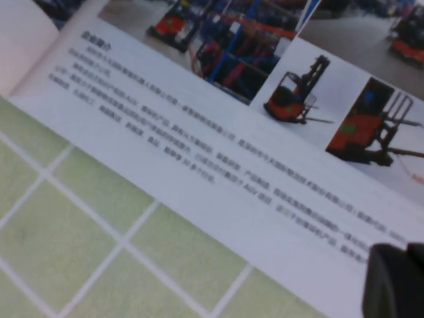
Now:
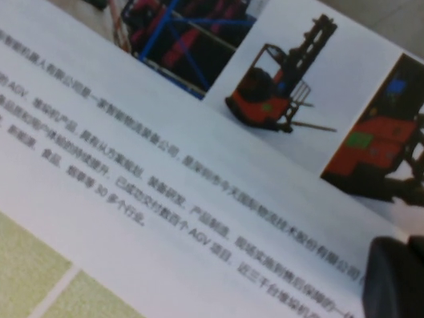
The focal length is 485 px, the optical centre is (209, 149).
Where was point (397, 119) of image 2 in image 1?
[370, 115]
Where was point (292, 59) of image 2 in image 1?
[303, 81]
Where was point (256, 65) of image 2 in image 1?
[281, 84]
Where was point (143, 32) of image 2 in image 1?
[210, 65]
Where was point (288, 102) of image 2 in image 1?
[303, 106]
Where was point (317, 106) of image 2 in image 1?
[321, 108]
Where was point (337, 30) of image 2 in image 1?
[330, 64]
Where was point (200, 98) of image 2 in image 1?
[247, 104]
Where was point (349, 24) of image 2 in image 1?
[337, 60]
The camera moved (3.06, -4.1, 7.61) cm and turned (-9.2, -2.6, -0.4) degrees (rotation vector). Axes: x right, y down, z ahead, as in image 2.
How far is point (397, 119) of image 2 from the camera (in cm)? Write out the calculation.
In image 1: (370, 115)
Lens distortion: small
Corrected for the turn = (370, 115) rotated by (9.2, 2.6, 0.4) degrees = (400, 35)
Shift in y = 35 - 119 = -84 px
Pixels from centre = 35 - 149 = -114 px
Depth = (focal length * move down - pixels from centre * move ahead) / shift = (485 * (-4.1) - (-114) * 7.61) / (-84) = (-1988.5 - (-867.54)) / (-84) = -1120.96 / (-84) = 13.3 cm
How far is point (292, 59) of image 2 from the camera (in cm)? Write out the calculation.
In image 1: (303, 81)
Lens distortion: small
Corrected for the turn = (303, 81) rotated by (9.2, 2.6, 0.4) degrees = (331, -1)
Shift in y = -1 - 59 = -60 px
Pixels from centre = -1 - 149 = -150 px
Depth = (focal length * move down - pixels from centre * move ahead) / shift = (485 * (-4.1) - (-150) * 7.61) / (-60) = (-1988.5 - (-1141.5)) / (-60) = -847 / (-60) = 14.1 cm
